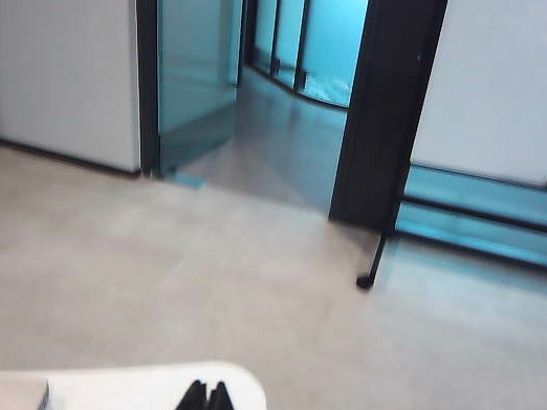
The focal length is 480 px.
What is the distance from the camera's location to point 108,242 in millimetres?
1960

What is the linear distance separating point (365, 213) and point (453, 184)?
47.4 centimetres

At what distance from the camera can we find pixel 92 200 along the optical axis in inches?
90.17

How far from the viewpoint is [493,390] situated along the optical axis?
144.3 centimetres

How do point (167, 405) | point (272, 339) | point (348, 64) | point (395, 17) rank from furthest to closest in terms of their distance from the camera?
point (348, 64) → point (395, 17) → point (272, 339) → point (167, 405)

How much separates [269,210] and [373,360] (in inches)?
42.18

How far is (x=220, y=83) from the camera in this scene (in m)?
3.117

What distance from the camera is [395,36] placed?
194.3 centimetres

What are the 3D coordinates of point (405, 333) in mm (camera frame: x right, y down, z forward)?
(448, 440, 1637)

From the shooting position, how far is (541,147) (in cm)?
168.2

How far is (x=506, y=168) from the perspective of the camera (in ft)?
5.734

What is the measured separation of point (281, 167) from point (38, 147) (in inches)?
56.96

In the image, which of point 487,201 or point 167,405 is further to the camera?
point 487,201

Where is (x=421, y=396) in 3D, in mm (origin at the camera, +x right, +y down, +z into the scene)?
(428, 554, 1388)

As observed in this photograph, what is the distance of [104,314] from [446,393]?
1.092 metres

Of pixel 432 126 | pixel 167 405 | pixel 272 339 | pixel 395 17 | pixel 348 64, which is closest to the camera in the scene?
pixel 167 405

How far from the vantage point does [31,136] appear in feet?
8.992

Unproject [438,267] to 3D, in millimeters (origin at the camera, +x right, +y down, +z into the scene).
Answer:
(706, 270, 2069)

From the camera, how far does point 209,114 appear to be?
3.048 meters

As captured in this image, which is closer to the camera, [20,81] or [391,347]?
[391,347]

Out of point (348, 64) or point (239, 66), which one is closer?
point (239, 66)

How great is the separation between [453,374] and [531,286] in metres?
0.762

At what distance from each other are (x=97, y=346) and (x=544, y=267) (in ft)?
6.053
